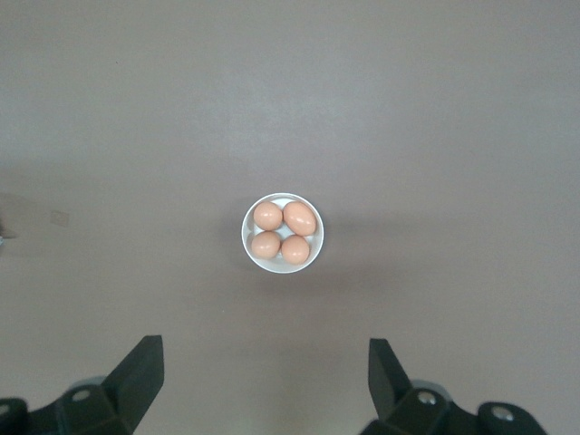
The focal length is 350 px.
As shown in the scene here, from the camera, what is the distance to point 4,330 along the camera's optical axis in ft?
1.960

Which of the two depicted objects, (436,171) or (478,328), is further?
(478,328)

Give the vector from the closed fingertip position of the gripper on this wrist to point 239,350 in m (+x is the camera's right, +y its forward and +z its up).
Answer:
(-0.078, 0.429, -0.163)

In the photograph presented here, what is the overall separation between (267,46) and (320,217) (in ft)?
0.860

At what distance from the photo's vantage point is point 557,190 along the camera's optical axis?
0.534 meters

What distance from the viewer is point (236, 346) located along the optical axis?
59.2cm

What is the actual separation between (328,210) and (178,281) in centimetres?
27.1

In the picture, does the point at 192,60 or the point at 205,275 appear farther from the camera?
the point at 205,275

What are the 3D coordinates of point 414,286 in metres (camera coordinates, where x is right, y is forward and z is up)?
(0.198, 0.565, -0.110)

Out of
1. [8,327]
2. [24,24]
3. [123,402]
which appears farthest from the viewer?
[8,327]

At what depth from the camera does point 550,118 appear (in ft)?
1.694

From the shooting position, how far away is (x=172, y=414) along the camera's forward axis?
2.025ft

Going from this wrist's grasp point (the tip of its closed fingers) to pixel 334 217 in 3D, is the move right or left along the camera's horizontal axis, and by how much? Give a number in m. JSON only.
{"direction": "right", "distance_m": 0.077}

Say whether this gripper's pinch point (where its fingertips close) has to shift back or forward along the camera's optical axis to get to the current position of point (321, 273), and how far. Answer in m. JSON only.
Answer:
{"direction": "forward", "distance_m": 0.402}

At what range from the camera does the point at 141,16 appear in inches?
20.02

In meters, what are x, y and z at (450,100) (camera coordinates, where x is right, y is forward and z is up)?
(0.235, 0.516, 0.176)

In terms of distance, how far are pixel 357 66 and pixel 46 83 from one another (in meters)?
0.470

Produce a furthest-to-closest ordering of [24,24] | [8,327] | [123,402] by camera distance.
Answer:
[8,327] → [24,24] → [123,402]

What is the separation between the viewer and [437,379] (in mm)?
591

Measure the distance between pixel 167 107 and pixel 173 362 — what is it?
1.383ft

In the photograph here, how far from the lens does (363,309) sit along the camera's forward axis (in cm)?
57.4

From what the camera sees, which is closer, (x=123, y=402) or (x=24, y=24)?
(x=123, y=402)

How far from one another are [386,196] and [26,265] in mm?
599

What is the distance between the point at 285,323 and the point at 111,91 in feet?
1.490

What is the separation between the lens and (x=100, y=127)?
53.7cm

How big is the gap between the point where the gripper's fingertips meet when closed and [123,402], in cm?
6.6

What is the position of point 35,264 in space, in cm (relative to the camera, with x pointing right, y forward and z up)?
(-42.6, 57.7, -7.5)
